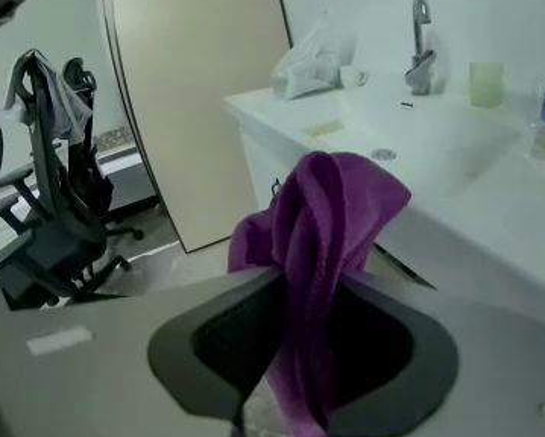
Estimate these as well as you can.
**Question:** Say the depth of pixel (214,199). Measure in meters.
**Answer:** 1.328 m

**Question:** Please report the distance between the lens and the cloth near (322,228). Measure in meters.
**Answer:** 0.092 m

**Question:** Please tell me the depth of pixel (416,170) as seen from the camera. Measure in meters.
**Answer:** 0.448 m

**Question:** Please identify which of pixel (278,157) and pixel (151,120) is nearest the camera.
**Answer:** pixel (278,157)

